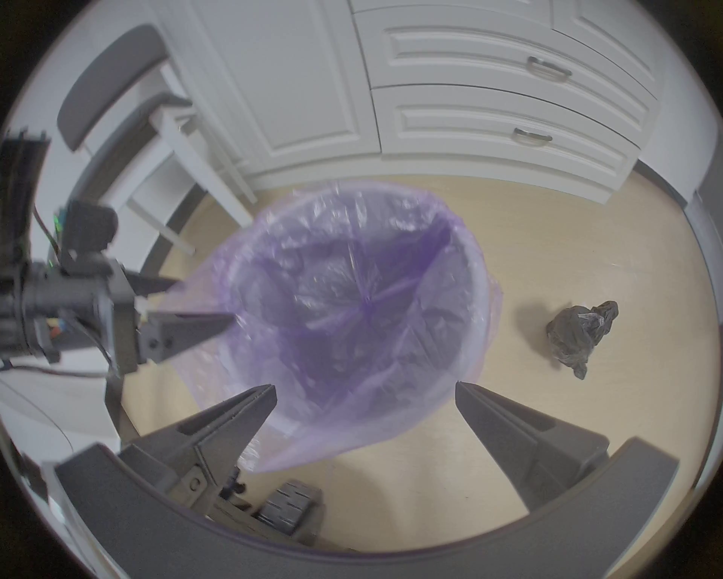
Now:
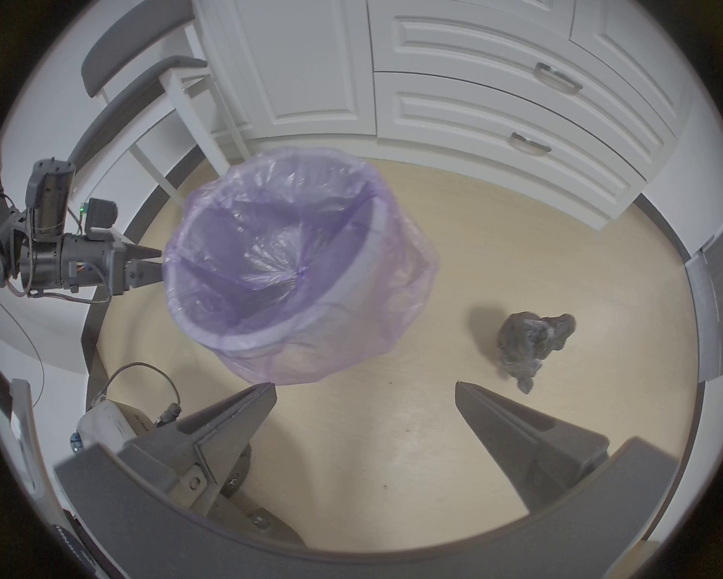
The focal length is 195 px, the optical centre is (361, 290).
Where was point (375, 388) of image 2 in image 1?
[443, 408]
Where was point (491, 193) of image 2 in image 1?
[503, 190]
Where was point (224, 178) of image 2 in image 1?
[258, 224]
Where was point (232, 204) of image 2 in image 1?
[276, 251]
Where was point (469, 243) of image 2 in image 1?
[497, 245]
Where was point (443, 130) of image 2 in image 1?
[448, 136]
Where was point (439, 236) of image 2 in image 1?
hidden
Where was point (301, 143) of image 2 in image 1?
[304, 170]
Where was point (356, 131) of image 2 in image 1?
[360, 151]
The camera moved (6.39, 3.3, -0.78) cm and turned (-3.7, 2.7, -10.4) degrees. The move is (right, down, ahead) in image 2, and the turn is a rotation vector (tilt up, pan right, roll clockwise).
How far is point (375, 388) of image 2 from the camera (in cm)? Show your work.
In image 1: (443, 408)
Lens distortion: too large to triangulate
Depth ≈ 31.2 cm
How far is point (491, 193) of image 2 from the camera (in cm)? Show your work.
In image 1: (503, 190)
Lens distortion: too large to triangulate
Depth ≈ 45.4 cm
